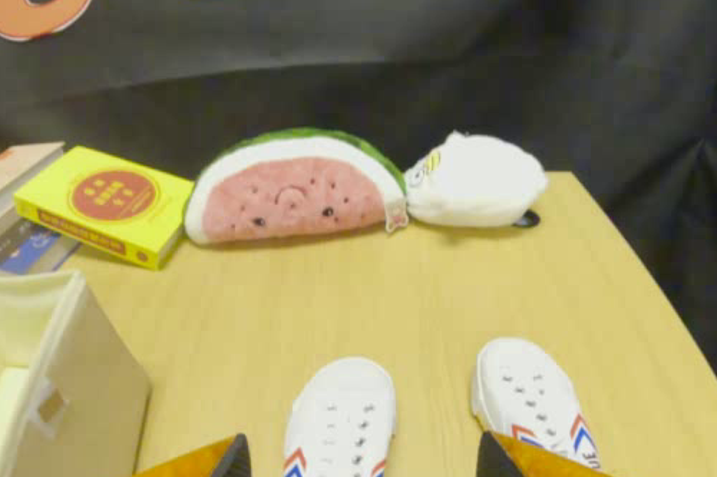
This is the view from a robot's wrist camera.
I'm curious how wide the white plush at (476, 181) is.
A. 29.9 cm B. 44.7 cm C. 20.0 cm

C

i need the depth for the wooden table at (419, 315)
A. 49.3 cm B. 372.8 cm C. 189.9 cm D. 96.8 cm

A

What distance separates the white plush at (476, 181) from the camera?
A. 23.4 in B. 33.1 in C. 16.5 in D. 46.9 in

A

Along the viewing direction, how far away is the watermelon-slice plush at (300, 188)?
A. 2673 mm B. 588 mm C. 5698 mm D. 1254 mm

B

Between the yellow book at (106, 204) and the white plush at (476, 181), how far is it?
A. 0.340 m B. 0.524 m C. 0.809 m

B

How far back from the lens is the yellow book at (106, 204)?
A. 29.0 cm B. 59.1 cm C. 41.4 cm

B

